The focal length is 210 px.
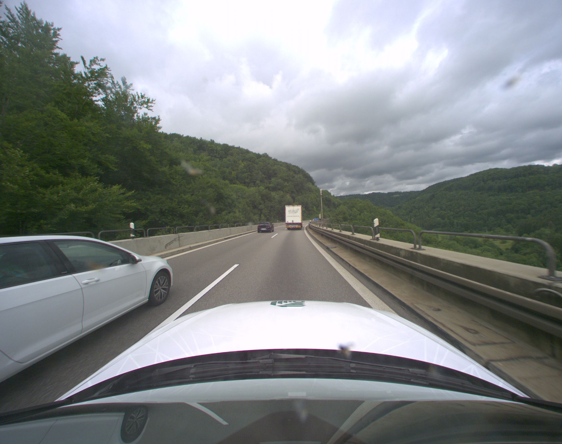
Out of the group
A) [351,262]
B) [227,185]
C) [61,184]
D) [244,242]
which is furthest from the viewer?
[227,185]

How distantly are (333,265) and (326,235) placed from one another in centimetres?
881

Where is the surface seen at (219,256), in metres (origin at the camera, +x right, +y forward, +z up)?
(-2.80, 9.06, -1.52)

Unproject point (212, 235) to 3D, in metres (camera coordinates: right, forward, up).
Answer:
(-5.73, 16.54, -1.14)

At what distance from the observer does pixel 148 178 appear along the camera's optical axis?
19.0 m

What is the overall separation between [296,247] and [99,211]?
31.8 ft

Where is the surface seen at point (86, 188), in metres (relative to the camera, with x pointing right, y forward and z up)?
(-8.39, 8.89, 1.34)

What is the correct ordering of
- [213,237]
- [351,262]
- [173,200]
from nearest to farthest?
[351,262] < [213,237] < [173,200]

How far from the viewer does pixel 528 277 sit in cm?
225

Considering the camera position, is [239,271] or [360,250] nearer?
[239,271]

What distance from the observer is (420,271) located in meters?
3.93

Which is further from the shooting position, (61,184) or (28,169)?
(61,184)

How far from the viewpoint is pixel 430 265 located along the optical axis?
3.83m

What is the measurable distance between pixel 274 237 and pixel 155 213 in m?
9.88

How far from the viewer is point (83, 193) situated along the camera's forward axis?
8.83 meters

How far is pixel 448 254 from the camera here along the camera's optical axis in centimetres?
361

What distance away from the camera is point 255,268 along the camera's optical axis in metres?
6.79

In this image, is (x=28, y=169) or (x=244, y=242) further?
(x=244, y=242)

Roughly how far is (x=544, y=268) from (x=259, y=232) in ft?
82.0

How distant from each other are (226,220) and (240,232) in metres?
3.41

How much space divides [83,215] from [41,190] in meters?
1.49

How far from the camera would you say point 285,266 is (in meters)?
7.05

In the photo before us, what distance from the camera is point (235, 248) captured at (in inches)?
462
